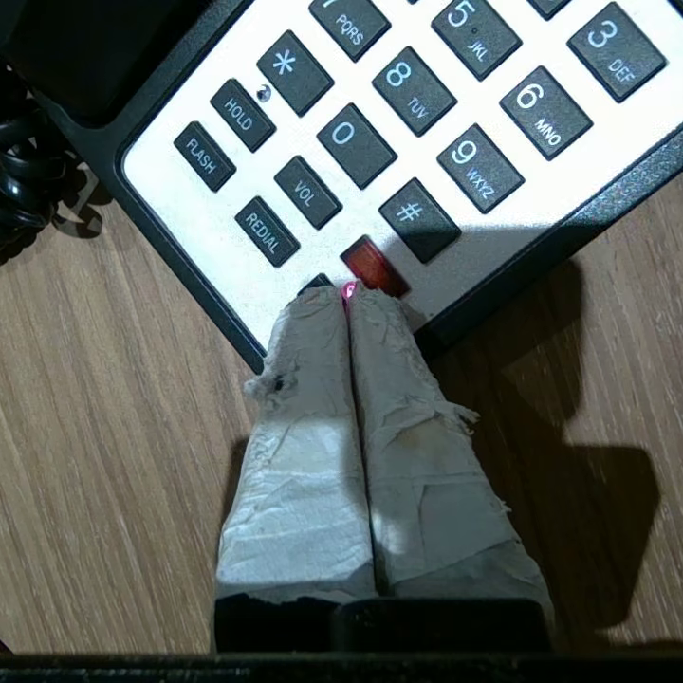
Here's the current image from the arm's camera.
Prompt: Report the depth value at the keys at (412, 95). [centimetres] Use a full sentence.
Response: In camera coordinates, the keys at (412, 95) has a depth of 11.9 centimetres.

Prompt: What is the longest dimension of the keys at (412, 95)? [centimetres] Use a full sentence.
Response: The real-world length of the keys at (412, 95) comes to approximately 1.5 centimetres.

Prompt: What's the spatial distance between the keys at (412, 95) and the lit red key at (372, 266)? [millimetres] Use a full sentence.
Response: The distance separating the keys at (412, 95) and the lit red key at (372, 266) is roughly 34 millimetres.

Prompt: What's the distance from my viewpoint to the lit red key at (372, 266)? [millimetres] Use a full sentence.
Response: The lit red key at (372, 266) appears at a camera distance of 129 millimetres.

